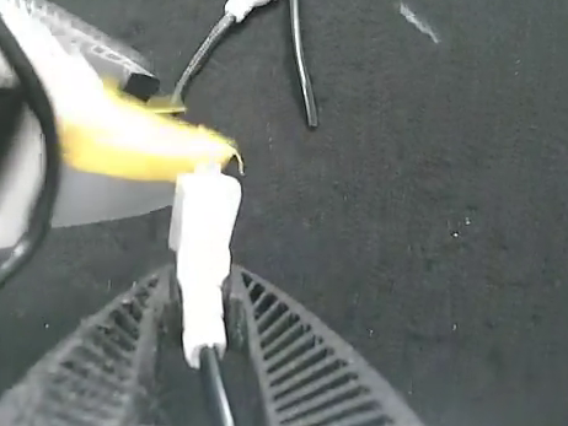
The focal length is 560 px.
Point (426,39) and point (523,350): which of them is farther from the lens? Point (426,39)
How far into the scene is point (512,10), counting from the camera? 34.5 cm
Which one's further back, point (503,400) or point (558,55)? Point (558,55)
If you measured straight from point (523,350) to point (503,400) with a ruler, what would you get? 2.5 cm
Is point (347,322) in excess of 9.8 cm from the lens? Yes
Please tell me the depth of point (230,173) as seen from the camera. 25.6 cm
